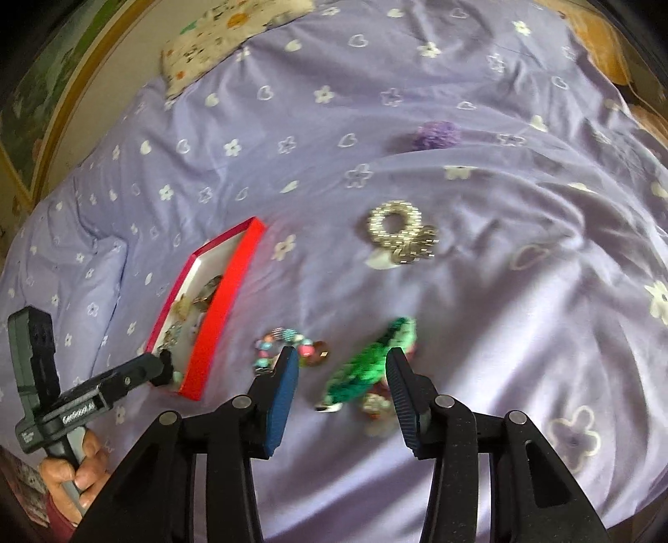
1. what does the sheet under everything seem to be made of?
Soft woven fabric, maybe cotton
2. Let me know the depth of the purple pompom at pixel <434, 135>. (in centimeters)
30
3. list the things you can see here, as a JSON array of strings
["patterned bed sheet", "pillow", "open box with small items inside", "colorful beaded bracelet", "shiny green sequined item", "pearly beaded loop", "fuzzy pompom", "black gripper jaws", "hand holding a black and grey device"]
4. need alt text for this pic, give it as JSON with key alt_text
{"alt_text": "Gripper-view photo of beaded accessories, a red-edged open box and a green sequined item on a lavender sheet with flowers and hearts, with a hand holding a device at the lower left."}
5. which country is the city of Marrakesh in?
Marrakesh is in Morocco.
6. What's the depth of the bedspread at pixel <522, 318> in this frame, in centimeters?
13
